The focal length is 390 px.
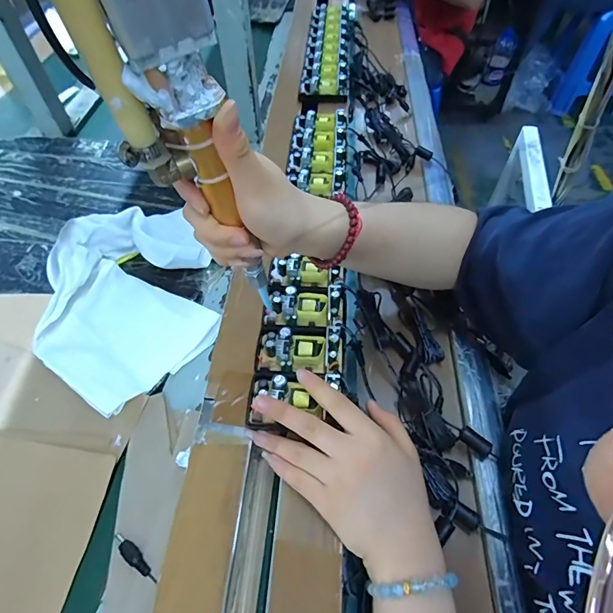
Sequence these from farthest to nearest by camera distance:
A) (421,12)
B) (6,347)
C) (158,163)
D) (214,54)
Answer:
(421,12), (214,54), (6,347), (158,163)

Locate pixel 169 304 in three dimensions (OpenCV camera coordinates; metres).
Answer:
(-0.157, -0.003, 0.453)

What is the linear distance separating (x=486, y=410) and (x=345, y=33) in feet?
2.495

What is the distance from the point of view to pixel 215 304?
1.551 ft

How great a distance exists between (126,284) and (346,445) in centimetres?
31.7

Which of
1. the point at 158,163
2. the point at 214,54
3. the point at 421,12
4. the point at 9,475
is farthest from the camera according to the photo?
the point at 421,12

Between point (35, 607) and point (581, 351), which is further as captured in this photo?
point (35, 607)

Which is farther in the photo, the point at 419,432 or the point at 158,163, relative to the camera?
the point at 419,432

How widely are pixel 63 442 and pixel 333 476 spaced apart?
266 millimetres

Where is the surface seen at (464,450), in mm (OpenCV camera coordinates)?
(144, 132, 361)

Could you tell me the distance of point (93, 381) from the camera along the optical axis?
0.393 metres

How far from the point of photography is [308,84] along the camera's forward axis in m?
0.655

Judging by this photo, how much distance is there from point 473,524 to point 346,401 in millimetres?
145

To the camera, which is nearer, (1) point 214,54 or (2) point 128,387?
(2) point 128,387

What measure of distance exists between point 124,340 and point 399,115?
2.047ft

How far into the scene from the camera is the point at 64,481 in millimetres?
356

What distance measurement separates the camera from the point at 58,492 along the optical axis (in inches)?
13.81

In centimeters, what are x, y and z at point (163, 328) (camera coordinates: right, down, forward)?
(-15.8, 2.4, 43.6)

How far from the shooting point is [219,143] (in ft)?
0.703

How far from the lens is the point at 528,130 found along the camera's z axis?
0.706 metres

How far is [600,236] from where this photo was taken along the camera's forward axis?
0.251 metres

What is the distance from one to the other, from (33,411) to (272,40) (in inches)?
36.81

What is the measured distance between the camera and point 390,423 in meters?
0.327
